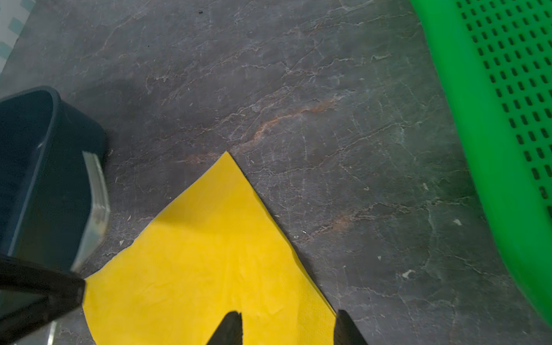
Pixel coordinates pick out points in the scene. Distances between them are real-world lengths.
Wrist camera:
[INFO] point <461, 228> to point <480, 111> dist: 10 centimetres.
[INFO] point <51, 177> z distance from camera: 26 centimetres.
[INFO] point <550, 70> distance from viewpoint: 17 centimetres.
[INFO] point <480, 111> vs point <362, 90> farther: Point <362, 90>.
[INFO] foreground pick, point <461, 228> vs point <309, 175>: Point <461, 228>.
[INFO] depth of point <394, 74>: 22 centimetres.
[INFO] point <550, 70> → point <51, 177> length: 43 centimetres.
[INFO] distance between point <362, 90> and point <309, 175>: 8 centimetres.
